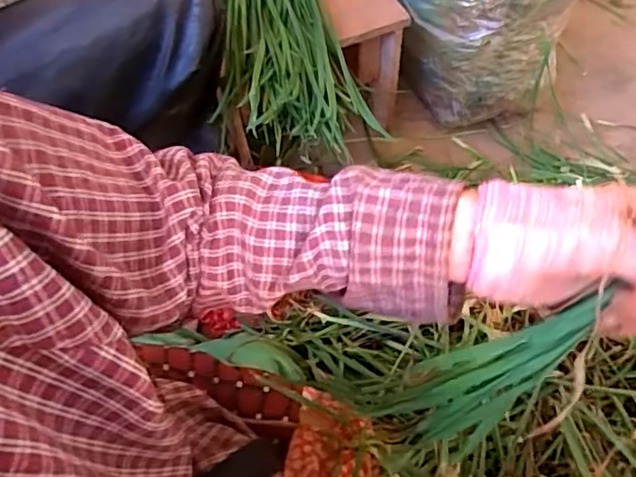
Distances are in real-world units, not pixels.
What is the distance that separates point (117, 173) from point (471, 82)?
72.0cm

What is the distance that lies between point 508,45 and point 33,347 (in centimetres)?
82.0

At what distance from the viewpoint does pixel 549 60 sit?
35.97 inches

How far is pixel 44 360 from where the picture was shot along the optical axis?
0.247 meters

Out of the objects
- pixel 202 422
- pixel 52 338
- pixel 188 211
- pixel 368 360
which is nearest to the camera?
pixel 52 338

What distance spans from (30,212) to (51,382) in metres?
0.076

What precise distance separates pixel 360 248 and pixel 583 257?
4.63 inches

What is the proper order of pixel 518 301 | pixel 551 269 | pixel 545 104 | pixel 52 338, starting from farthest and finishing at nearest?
pixel 545 104 > pixel 518 301 > pixel 551 269 > pixel 52 338

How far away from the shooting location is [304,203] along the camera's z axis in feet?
1.106

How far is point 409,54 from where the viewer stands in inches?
39.11

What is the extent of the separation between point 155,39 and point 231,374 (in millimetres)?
364

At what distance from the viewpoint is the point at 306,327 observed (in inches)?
29.71

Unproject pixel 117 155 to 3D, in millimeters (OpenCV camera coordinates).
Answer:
(-120, -52, 337)

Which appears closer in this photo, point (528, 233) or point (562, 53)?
point (528, 233)

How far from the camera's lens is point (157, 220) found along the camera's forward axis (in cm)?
33.7

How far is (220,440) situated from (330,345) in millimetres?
302

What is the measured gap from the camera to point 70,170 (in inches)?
11.12

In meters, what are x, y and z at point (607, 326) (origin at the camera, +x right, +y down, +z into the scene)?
(0.153, 0.046, 0.274)

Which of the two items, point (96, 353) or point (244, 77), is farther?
point (244, 77)

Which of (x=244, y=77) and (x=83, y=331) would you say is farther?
(x=244, y=77)

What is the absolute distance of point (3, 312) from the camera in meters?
0.225

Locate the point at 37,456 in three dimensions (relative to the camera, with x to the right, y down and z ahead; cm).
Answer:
(-11.0, 8.5, 23.3)

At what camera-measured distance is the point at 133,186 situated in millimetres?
328
